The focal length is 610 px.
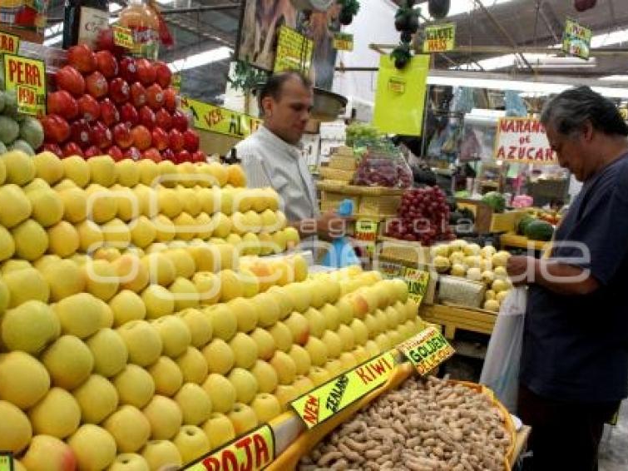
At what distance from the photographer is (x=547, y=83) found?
6.65 m

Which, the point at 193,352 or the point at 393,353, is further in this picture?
the point at 393,353

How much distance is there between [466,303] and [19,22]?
2.70 m

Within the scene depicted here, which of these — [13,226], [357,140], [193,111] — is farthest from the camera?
[357,140]

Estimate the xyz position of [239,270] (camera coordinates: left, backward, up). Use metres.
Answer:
(0.22, -1.82, -0.10)

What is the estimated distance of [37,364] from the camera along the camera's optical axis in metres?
1.13

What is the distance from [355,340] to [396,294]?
0.43 metres

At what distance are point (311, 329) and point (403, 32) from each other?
13.9 feet

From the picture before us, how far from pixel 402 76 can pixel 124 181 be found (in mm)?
4247

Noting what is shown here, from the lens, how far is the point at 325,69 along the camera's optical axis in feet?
16.0

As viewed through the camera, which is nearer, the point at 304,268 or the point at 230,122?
the point at 304,268

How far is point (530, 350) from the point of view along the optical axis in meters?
2.50

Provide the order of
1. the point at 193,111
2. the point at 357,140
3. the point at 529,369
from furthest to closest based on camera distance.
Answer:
1. the point at 357,140
2. the point at 193,111
3. the point at 529,369

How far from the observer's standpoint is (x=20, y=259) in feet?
4.51

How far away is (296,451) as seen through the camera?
153 centimetres

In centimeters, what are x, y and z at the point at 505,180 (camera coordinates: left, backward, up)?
(-360, -1141, 104)

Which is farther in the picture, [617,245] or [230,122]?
[230,122]

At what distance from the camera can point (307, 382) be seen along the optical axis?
5.72 feet

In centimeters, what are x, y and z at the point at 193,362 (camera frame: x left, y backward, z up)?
(29, -146, -30)

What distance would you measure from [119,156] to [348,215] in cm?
114

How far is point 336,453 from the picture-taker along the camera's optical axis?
167cm

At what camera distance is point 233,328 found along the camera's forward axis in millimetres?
1600

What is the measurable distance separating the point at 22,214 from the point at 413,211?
11.7 feet
